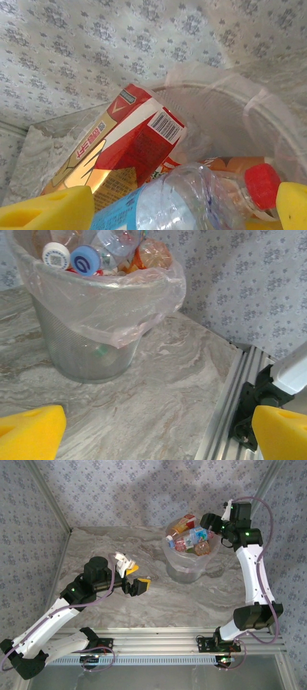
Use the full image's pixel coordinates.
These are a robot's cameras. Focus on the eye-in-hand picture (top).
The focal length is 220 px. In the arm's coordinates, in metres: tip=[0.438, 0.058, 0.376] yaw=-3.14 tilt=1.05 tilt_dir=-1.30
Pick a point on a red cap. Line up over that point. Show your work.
Red cap: pixel (262, 186)
Spot straight below the gripper: (215, 207)
Offset right in the image ≈ 0.022 m
Offset up in the image ≈ 0.018 m
Image right, in the arm's axes = (cos(yaw), sin(yaw)) = (cos(-3.14), sin(-3.14)) = (-1.000, -0.002)
Image up, in the arm's axes = (-sin(yaw), cos(yaw)) = (0.002, -1.000)
Move = offset right × image right + offset up × image up = 0.022 × (-1.000, -0.002) + 0.018 × (0.002, -1.000) = (-0.022, -0.018) m
Target = tip + move = (0.438, 0.058) + (-0.022, -0.018) = (0.416, 0.040) m
Distance to move = √((-0.022)² + (-0.018)²) = 0.028 m
Lined up before moving (within 0.02 m)? 0.028 ≥ 0.02, so no
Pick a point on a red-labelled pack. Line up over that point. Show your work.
Red-labelled pack: pixel (133, 136)
Spot straight below the gripper: (215, 207)
Offset right in the image ≈ -0.067 m
Offset up in the image ≈ 0.060 m
Image right, in the arm's axes = (cos(yaw), sin(yaw)) = (cos(-3.14), sin(-3.14)) = (-1.000, -0.002)
Image up, in the arm's axes = (-sin(yaw), cos(yaw)) = (0.002, -1.000)
Move = offset right × image right + offset up × image up = -0.067 × (-1.000, -0.002) + 0.060 × (0.002, -1.000) = (0.067, -0.060) m
Target = tip + move = (0.438, 0.058) + (0.067, -0.060) = (0.505, -0.002) m
Distance to move = √(0.067² + (-0.060)²) = 0.090 m
Lined up before moving (within 0.02 m)? 0.090 ≥ 0.02, so no
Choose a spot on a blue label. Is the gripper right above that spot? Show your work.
Blue label: pixel (120, 215)
Spot straight below the gripper: (215, 207)
Offset right in the image ≈ -0.048 m
Offset up in the image ≈ -0.004 m
Image right, in the arm's axes = (cos(yaw), sin(yaw)) = (cos(-3.14), sin(-3.14)) = (-1.000, -0.002)
Image up, in the arm's axes = (-sin(yaw), cos(yaw)) = (0.002, -1.000)
Move = offset right × image right + offset up × image up = -0.048 × (-1.000, -0.002) + (-0.004) × (0.002, -1.000) = (0.048, 0.004) m
Target = tip + move = (0.438, 0.058) + (0.048, 0.004) = (0.486, 0.062) m
Distance to move = √(0.048² + 0.004²) = 0.048 m
Lined up (within 0.02 m)? 0.048 ≥ 0.02, so no
